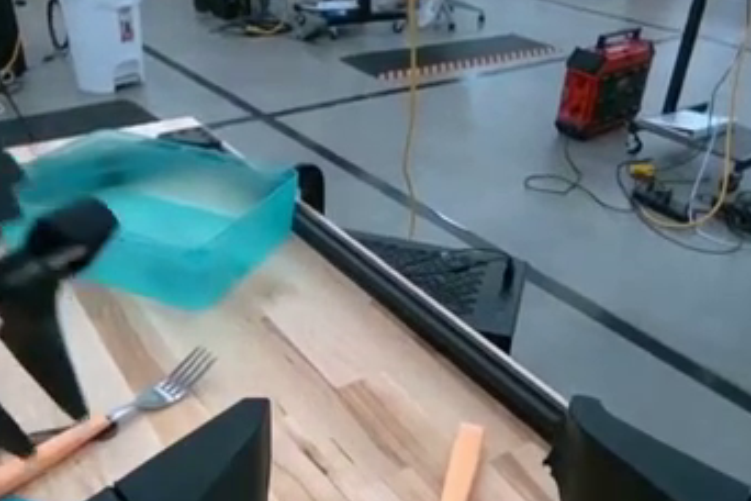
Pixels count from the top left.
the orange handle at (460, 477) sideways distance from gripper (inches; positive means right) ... 2.5
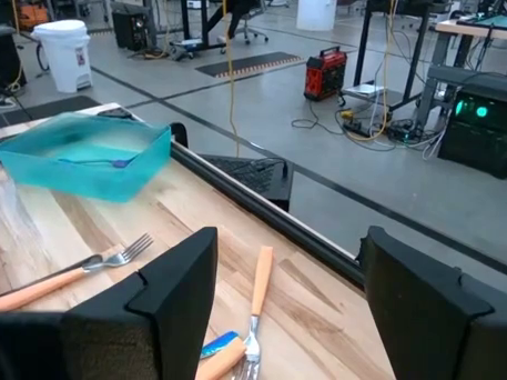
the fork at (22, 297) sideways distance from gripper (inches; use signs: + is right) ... -11.1
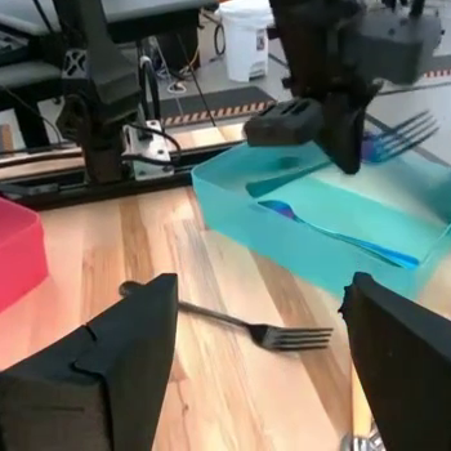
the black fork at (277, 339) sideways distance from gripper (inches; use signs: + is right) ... 1.5
